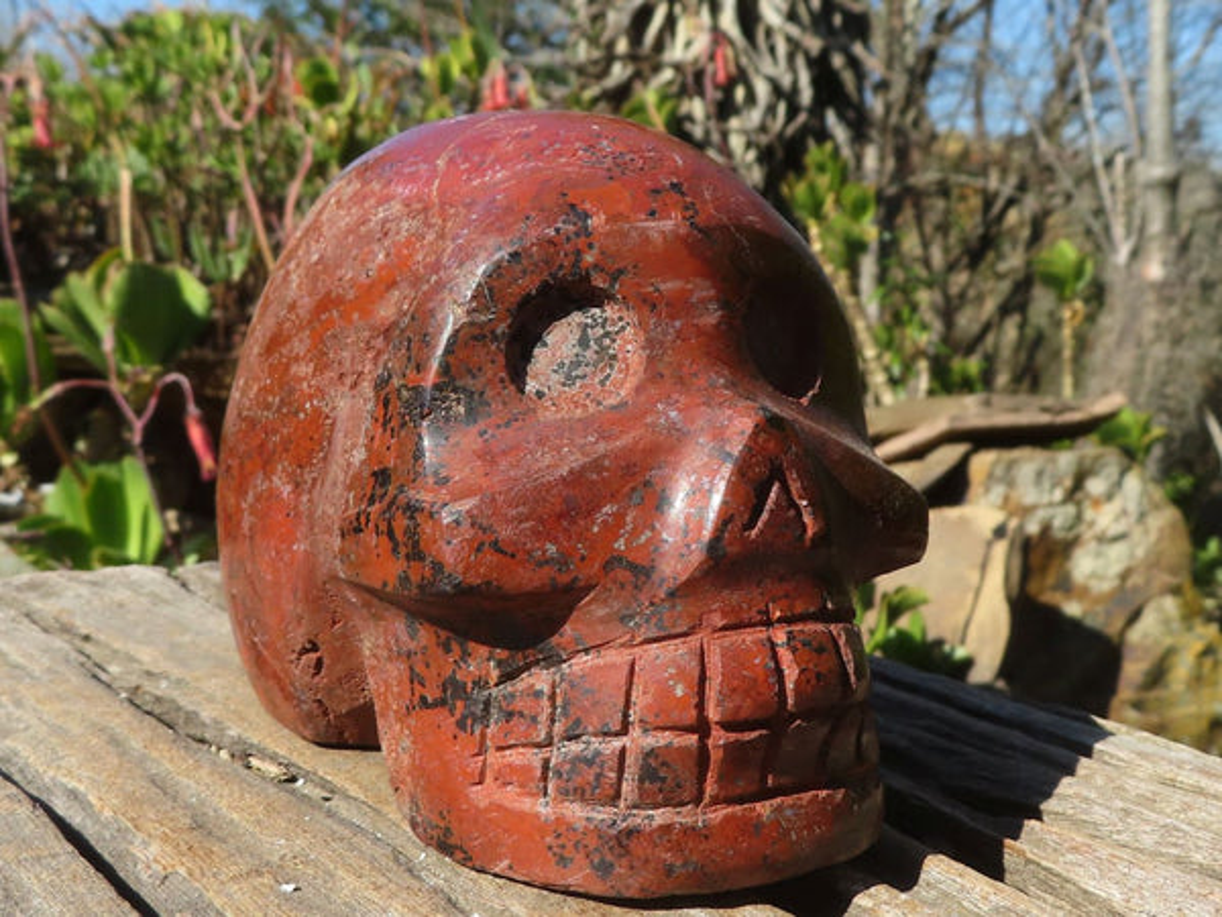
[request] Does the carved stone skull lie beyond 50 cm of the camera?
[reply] no
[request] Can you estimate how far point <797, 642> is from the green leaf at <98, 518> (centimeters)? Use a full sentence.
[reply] The direct distance between the green leaf at <98, 518> and point <797, 642> works out to 34.8 cm.
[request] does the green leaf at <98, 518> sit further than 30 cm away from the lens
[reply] yes
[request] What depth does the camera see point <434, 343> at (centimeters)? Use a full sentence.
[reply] The depth of point <434, 343> is 28.4 cm.
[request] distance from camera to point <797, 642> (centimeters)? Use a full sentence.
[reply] From where the picture was taken, point <797, 642> is about 28.2 cm away.
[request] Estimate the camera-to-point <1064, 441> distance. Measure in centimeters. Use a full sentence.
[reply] Point <1064, 441> lies at roughly 73.6 cm from the camera.
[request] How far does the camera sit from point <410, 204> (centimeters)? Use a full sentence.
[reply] Point <410, 204> has a depth from the camera of 30.5 cm.
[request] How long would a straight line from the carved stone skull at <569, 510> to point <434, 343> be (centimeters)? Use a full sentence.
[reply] The carved stone skull at <569, 510> and point <434, 343> sit about 3.4 cm from each other.
